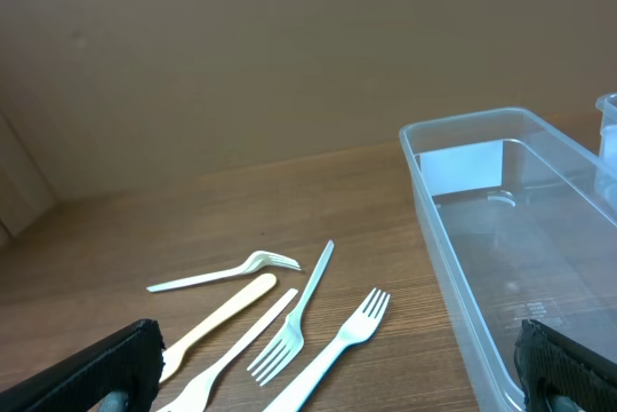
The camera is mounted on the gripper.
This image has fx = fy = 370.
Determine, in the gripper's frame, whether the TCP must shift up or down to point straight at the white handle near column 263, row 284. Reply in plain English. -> In the tool frame, the vertical direction toward the white handle near column 263, row 284 is down.
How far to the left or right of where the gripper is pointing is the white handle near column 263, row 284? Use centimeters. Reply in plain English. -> The horizontal offset in the image from the tool tip to the white handle near column 263, row 284 is 7.7 cm to the left.
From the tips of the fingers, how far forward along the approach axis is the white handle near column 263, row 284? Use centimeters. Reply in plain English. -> The axial distance from the jaws to the white handle near column 263, row 284 is 22.5 cm.
